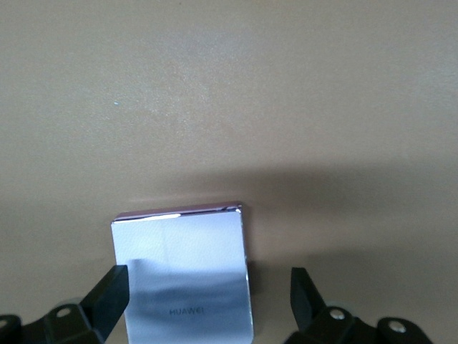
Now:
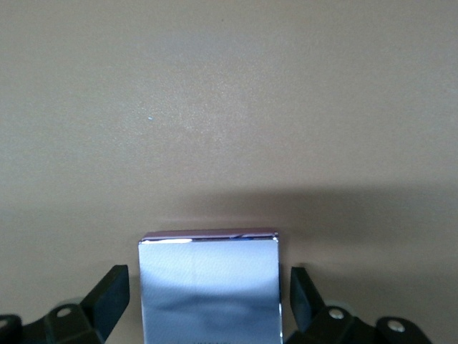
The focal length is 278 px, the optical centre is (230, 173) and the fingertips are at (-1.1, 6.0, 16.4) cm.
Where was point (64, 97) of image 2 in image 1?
[28, 85]
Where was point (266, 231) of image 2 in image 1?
[230, 205]
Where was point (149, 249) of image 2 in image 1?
[122, 227]
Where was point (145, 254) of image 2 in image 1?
[118, 233]
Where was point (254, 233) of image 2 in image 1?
[219, 207]
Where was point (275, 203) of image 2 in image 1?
[239, 179]
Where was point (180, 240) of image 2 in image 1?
[151, 217]
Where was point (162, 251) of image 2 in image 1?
[134, 228]
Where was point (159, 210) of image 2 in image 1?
[131, 191]
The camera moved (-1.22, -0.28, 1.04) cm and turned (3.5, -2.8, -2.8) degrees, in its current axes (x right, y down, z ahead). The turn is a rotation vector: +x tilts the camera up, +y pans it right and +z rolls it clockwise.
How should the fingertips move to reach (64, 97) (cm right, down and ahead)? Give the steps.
Same point in image 1: (28, 85)
Lens distortion: small
Without the rotation = (28, 85) rotated by (-3.5, 2.8, 2.8) degrees = (55, 97)
Parallax in x = 55 − 64 = -9 px, too small to triangulate
Depth ≈ 16.8 cm
Right of the camera ≈ -10.2 cm
Down from the camera ≈ -4.6 cm
Offset = (right, down, depth) − fingertips = (-10.2, -4.6, 16.8) − (-1.1, 6.0, 16.4) = (-9.1, -10.6, 0.4) cm
If I closed now, would that point be between the fingertips? no
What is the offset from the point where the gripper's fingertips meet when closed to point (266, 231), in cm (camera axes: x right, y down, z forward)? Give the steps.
Same point in image 1: (230, 205)
Lens distortion: small
Without the rotation = (230, 205) rotated by (-3.5, 2.8, 2.8) degrees = (242, 223)
Parallax in x = 242 − 266 = -24 px
Pixels from centre = 242 − 230 = 12 px
Depth = (focal length × move right − pixels from centre × move ahead) ÷ parallax = (278 × (-1.22) − 12 × 1.04) ÷ (-24) = (-339.16 − 12.48) ÷ (-24) = -351.64 ÷ (-24) = 14.7 cm
Right of the camera = (x − centre x) × depth ÷ focal length = (266 − 230) × 14.7 ÷ 278 = 1.9 cm
Down from the camera = (y − centre y) × depth ÷ focal length = (231 − 173) × 14.7 ÷ 278 = 3.1 cm
Offset = (right, down, depth) − fingertips = (1.9, 3.1, 14.7) − (-1.1, 6.0, 16.4) = (3.0, -2.9, -1.7) cm
If I closed now, would that point be between the fingertips? no
